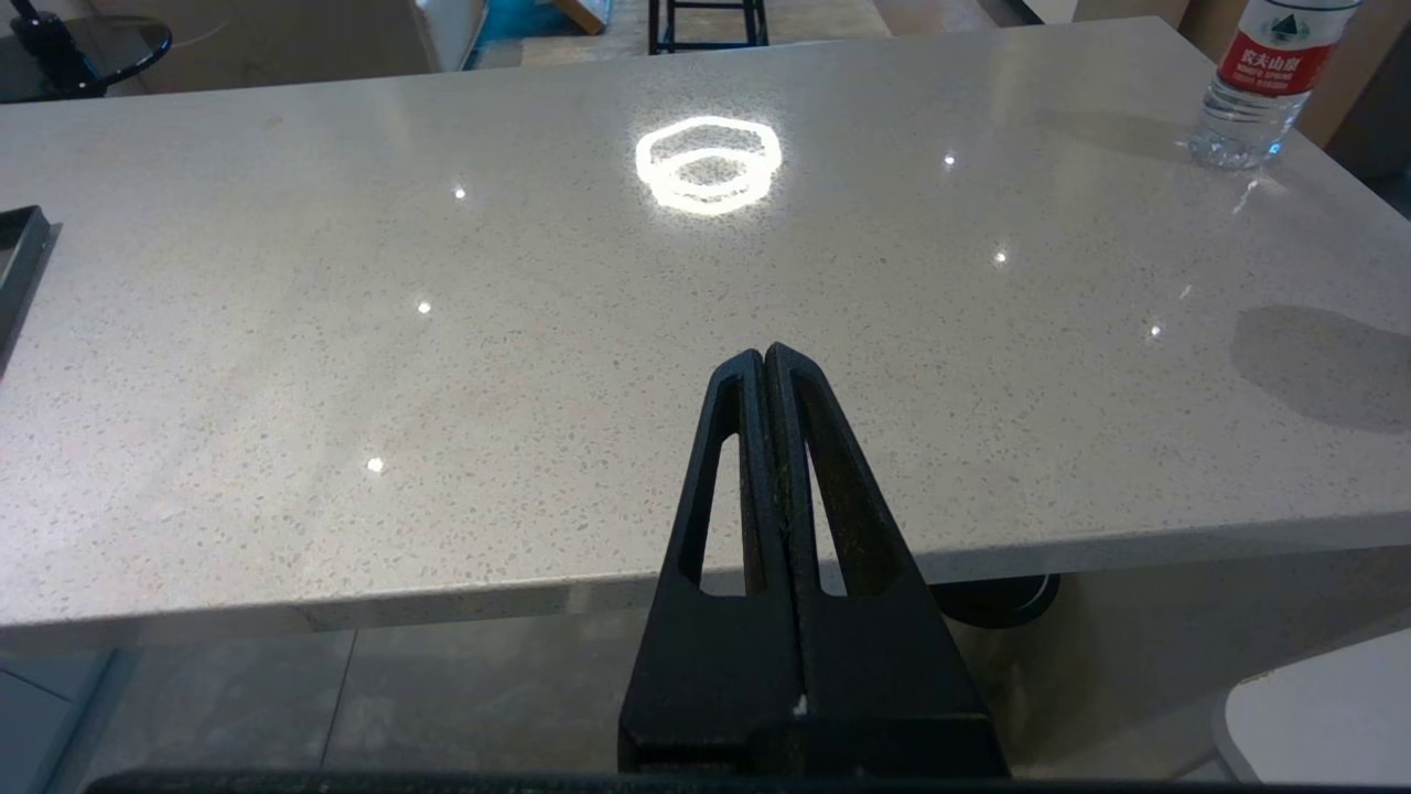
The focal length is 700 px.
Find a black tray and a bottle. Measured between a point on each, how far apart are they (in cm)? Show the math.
Black tray: pixel (17, 251), depth ≈ 52.3 cm
Bottle: pixel (1281, 78), depth ≈ 48.7 cm
Gap in the image plane ≈ 93.0 cm
Depth gap = 52.3 - 48.7 = 3.6 cm
Straight-line distance = √(gap in the image plane² + depth gap²) = √(93.0² + 3.6²) = 93.1 cm
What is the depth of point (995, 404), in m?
0.40
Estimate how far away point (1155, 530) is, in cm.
34.4
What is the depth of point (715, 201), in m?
0.55
